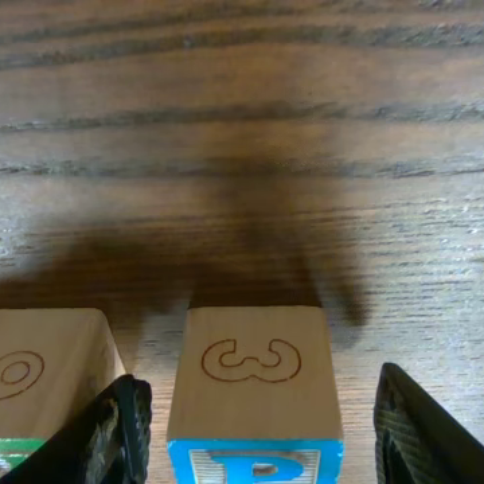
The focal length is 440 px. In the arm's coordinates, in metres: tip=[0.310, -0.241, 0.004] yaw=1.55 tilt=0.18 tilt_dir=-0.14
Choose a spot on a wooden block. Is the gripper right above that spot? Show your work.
Wooden block: pixel (256, 417)
Going straight down, the gripper lands at: (244, 353)
Offset right in the picture ≈ 0.003 m
Offset up in the picture ≈ 0.015 m, ignoring height (the point only appears below the landing spot because of the viewpoint)
Picture right, in the arm's axes = (cos(yaw), sin(yaw)) = (cos(1.55), sin(1.55)) = (0.021, 1.000)
Picture up, in the arm's axes = (-sin(yaw), cos(yaw)) = (-1.000, 0.021)
Move = offset right · picture right + offset up · picture up = 0.003 · (0.021, 1.000) + 0.015 · (-1.000, 0.021) = (-0.015, 0.003) m
New position = tip + move = (0.310, -0.241) + (-0.015, 0.003) = (0.295, -0.238) m
Length of the move = √((-0.015)² + 0.003²) = 0.015 m
Lined up (within 0.02 m)? 0.015 < 0.02, so yes
